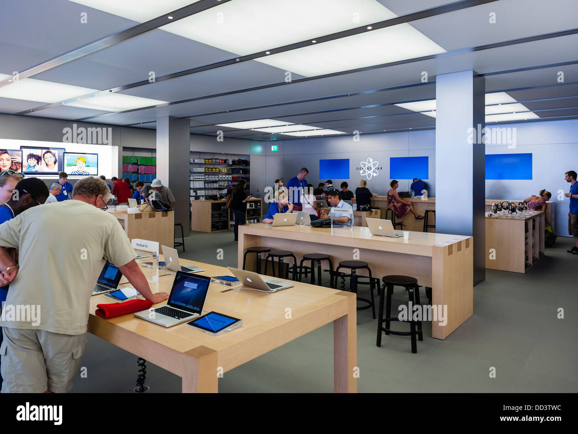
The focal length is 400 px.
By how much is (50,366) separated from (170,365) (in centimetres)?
80

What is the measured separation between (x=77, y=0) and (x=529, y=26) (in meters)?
4.64

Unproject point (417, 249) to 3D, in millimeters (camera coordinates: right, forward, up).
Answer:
(1331, 4133, -340)

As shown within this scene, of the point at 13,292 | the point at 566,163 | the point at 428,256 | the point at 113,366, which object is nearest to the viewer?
the point at 13,292

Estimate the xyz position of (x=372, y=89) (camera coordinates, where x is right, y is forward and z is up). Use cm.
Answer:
(157, 742, 237)

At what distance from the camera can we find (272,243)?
6277mm

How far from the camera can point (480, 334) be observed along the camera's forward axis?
4126mm

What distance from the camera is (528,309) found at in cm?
492

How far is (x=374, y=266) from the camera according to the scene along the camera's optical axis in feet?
16.7

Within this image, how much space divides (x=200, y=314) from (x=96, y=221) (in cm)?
75

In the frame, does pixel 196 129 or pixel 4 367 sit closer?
pixel 4 367

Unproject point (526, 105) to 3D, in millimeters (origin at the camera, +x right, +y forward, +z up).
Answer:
(5277, 8854, 2486)

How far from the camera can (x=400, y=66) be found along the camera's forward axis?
588cm

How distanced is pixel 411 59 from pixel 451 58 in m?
0.52

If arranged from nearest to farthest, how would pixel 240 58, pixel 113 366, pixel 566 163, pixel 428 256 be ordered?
pixel 113 366 → pixel 428 256 → pixel 240 58 → pixel 566 163

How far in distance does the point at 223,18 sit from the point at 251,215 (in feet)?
28.1

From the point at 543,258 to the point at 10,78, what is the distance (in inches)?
414

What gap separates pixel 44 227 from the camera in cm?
208

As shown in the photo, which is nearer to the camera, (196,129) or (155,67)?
(155,67)

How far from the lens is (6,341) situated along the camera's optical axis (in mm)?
2091

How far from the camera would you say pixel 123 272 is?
2.27m

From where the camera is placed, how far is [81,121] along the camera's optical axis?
461 inches

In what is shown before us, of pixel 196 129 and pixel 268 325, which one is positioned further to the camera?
pixel 196 129
